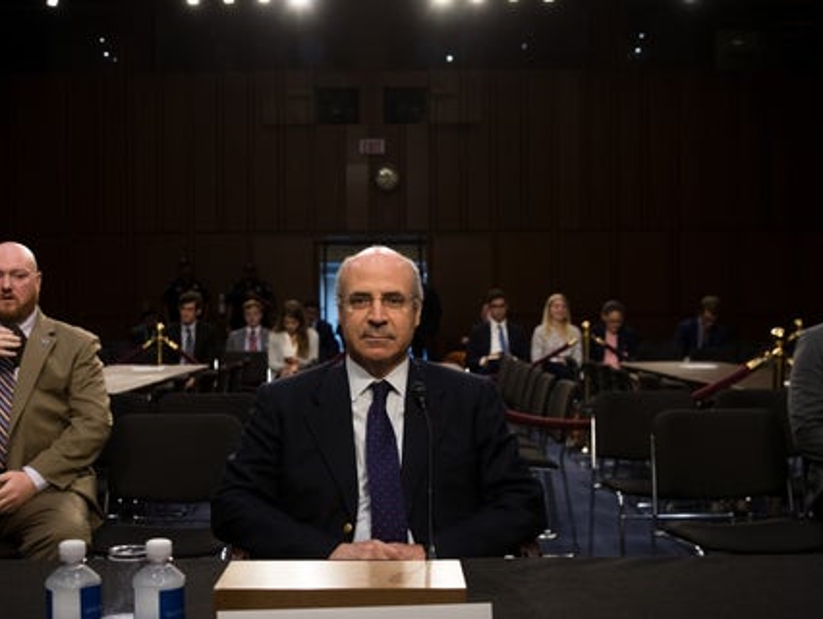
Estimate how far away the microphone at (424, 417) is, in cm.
210.4
